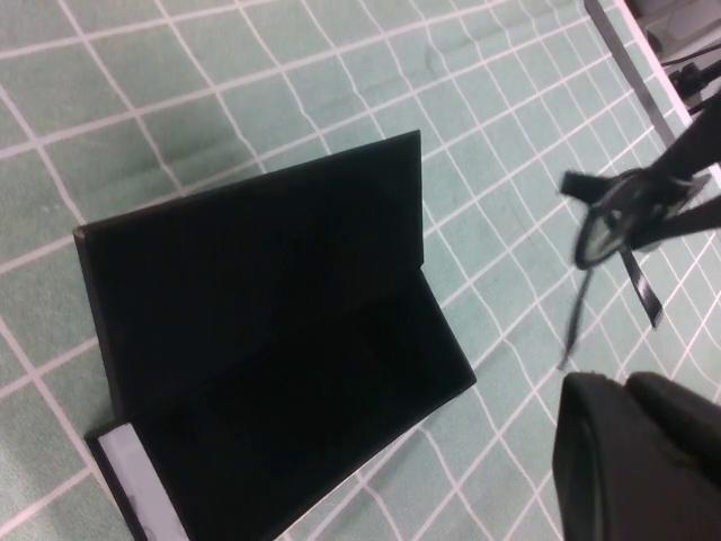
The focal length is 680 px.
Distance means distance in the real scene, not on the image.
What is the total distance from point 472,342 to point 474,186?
0.106 m

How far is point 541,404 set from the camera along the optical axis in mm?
382

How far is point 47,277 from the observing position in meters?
0.253

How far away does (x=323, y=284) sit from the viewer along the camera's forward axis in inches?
10.83

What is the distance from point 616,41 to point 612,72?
4.6 centimetres

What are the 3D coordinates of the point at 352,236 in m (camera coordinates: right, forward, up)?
(-0.002, 0.278, 0.018)

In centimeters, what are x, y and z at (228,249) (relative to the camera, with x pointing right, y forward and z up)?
(-4.3, 22.9, 1.0)

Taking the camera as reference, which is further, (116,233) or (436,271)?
(436,271)

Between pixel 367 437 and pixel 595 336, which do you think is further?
pixel 595 336

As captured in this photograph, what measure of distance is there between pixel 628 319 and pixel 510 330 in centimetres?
12.0

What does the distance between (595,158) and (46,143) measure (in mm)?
392

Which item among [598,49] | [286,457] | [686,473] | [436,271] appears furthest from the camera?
[598,49]

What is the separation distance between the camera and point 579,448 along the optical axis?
0.100 meters

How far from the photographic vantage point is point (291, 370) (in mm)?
281

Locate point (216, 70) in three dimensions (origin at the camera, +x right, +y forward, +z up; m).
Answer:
(-0.068, 0.336, 0.103)

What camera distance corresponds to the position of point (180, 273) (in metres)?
0.218

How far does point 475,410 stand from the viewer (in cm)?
35.1

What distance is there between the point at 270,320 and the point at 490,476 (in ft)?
0.504

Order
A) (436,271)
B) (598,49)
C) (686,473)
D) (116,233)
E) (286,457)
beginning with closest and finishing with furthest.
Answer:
(686,473)
(116,233)
(286,457)
(436,271)
(598,49)

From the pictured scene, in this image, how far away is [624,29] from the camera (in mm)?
629

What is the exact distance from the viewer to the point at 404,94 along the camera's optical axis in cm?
41.4

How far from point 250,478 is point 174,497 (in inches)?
1.16

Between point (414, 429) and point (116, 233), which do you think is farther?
point (414, 429)
